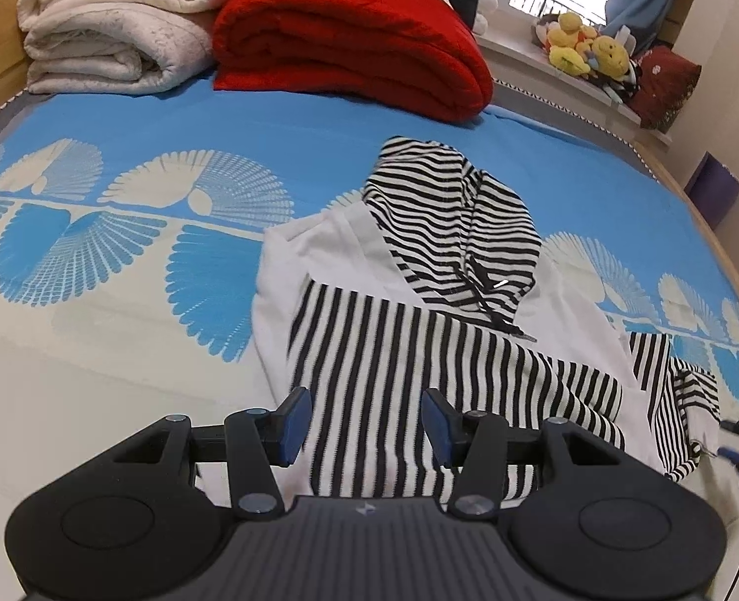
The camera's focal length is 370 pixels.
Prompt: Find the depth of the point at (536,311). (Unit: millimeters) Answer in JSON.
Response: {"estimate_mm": 421}

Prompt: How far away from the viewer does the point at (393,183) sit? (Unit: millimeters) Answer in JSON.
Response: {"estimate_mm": 473}

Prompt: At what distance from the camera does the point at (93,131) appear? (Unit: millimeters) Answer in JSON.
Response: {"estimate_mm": 472}

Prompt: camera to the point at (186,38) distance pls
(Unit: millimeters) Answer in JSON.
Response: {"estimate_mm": 524}

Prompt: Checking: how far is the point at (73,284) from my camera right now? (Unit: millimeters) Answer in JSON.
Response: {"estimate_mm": 305}

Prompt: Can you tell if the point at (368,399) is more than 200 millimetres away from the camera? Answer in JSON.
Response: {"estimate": true}

